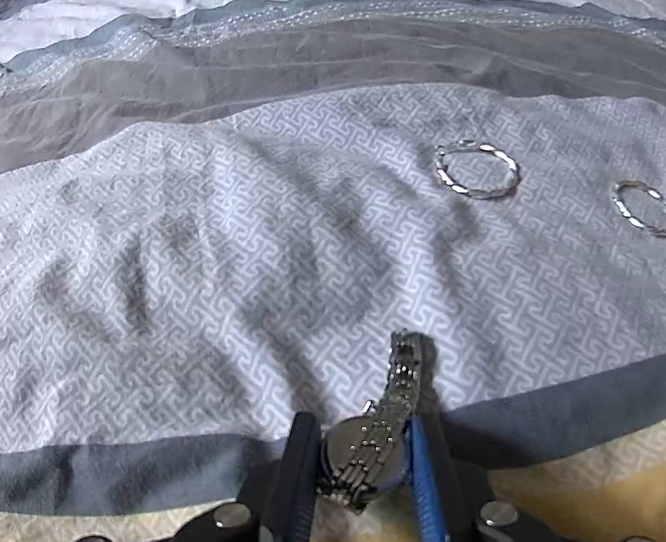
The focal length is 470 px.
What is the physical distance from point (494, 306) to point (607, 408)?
5.4cm

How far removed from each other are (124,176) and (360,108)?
127mm

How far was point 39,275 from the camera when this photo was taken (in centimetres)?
17.7

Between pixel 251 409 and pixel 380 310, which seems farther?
pixel 380 310

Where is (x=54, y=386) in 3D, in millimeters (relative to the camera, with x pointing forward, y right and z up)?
(143, -100, -39)

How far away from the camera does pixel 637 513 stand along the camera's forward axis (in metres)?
0.106

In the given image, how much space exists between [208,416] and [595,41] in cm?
43.5

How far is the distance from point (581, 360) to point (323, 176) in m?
0.130

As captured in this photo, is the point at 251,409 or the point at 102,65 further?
the point at 102,65

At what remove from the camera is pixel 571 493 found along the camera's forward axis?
0.115m

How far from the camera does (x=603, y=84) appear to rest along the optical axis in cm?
28.3

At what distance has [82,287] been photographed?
0.559ft

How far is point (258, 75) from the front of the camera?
0.927 feet

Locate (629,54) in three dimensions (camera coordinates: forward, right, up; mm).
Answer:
(336, 265, 204)

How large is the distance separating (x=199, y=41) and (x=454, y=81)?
0.689 feet

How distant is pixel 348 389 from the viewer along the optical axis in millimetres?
143

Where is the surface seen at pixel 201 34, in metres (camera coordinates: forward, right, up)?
(0.358, -0.115, 0.203)

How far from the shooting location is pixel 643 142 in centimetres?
23.4

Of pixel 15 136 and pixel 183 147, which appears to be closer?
pixel 183 147

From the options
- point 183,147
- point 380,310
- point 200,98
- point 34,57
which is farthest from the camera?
point 34,57

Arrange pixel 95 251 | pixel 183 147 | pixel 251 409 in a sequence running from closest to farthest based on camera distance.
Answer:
pixel 251 409 → pixel 95 251 → pixel 183 147

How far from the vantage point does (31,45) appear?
0.426 meters

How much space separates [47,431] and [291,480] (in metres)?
0.100
